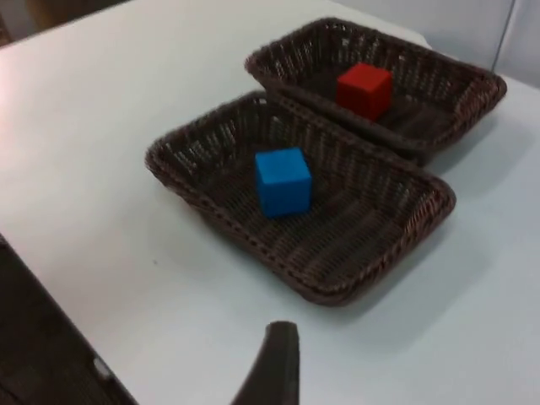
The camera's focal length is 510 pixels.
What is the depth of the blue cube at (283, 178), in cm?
55.0
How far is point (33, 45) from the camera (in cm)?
86.7
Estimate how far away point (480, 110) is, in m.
0.589
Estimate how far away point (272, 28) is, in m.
0.886
